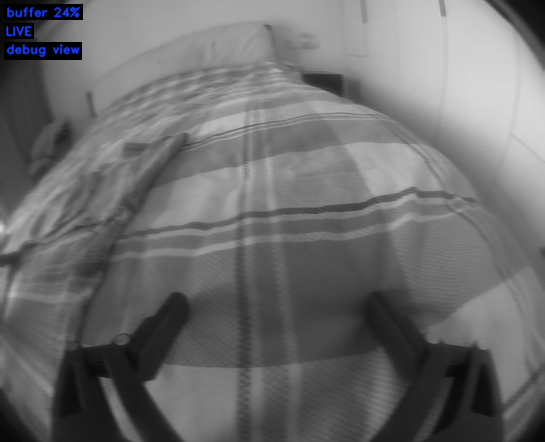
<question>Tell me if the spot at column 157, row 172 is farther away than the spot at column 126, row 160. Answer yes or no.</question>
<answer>no</answer>
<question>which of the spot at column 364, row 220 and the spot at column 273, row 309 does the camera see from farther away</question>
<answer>The spot at column 364, row 220, I'd say.</answer>
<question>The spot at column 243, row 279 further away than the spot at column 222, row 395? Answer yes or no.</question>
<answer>yes</answer>
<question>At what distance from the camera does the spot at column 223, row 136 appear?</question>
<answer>9.9 inches.</answer>
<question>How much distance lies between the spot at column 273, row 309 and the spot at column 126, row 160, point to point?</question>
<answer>approx 12.8 inches</answer>
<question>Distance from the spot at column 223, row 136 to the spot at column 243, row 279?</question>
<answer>Straight line: 8.4 inches.</answer>
